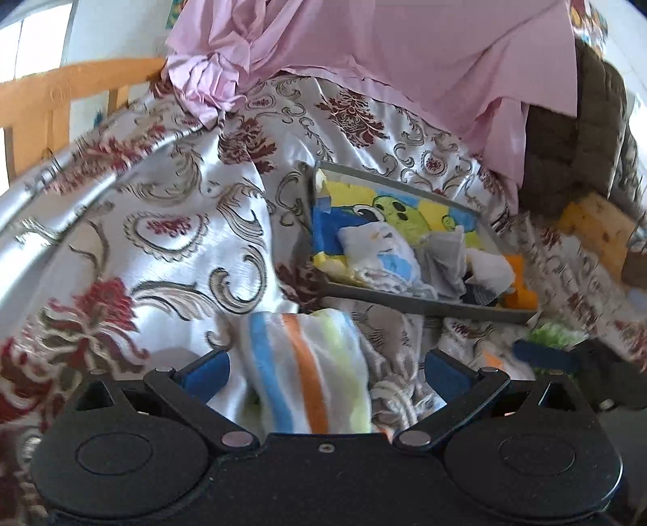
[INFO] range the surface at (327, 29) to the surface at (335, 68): 21.1 cm
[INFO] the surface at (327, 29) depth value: 66.4 cm
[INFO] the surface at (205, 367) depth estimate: 11.2 cm
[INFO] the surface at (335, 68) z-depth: 62.5 cm
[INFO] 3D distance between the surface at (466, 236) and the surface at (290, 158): 34.0 cm
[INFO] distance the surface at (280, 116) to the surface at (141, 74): 30.5 cm
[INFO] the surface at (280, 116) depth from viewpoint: 48.7 cm
